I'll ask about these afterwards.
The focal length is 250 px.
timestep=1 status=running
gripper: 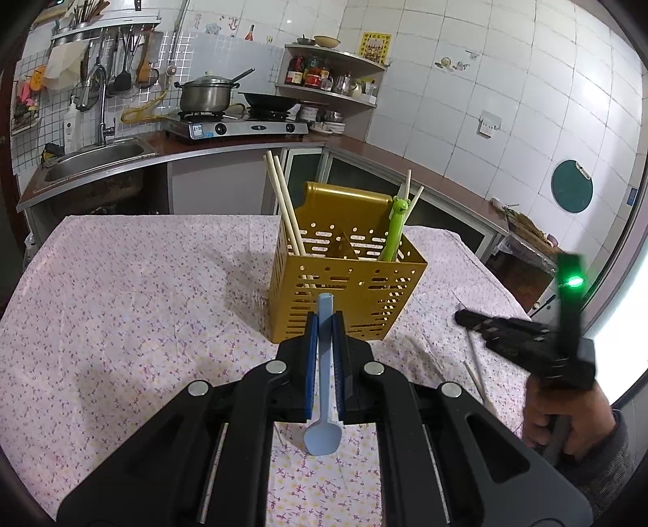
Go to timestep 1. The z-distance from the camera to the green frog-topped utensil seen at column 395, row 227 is 29.2 cm.
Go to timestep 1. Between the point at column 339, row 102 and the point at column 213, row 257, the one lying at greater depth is the point at column 339, row 102.
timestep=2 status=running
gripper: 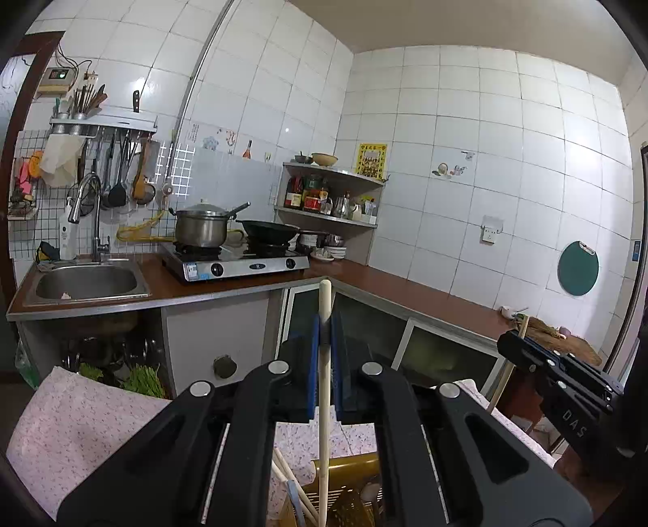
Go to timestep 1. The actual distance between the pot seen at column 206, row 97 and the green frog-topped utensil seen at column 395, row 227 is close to 105.5 cm.
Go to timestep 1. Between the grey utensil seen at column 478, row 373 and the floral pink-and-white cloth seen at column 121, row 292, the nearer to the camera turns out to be the floral pink-and-white cloth.
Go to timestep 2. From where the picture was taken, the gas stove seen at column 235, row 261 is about 101.4 cm away.
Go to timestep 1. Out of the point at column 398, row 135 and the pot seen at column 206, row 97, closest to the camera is the pot seen at column 206, row 97.
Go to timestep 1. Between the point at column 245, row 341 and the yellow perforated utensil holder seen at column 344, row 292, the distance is 12.7 cm.
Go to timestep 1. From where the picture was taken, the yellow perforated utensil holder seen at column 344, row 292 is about 25.1 cm away.
